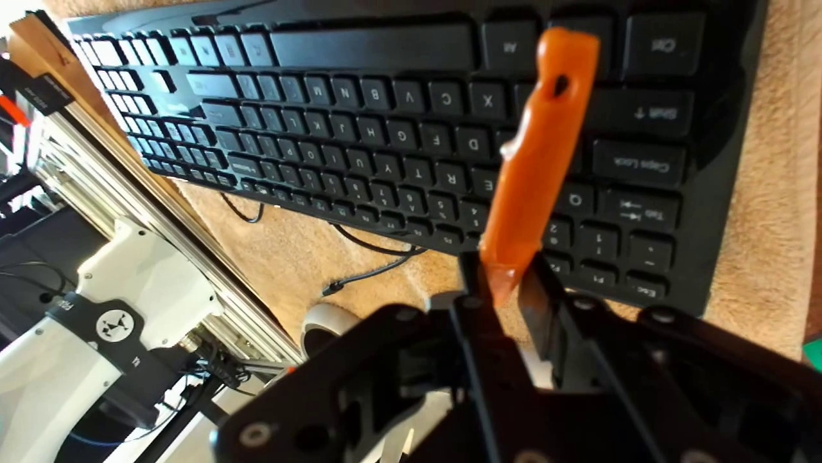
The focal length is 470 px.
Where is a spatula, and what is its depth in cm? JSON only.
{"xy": [537, 157], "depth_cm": 12.5}
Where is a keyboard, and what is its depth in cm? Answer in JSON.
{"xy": [384, 138], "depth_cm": 22.3}
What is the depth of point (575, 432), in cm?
8.5
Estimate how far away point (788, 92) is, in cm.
16.1
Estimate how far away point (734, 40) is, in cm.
12.4
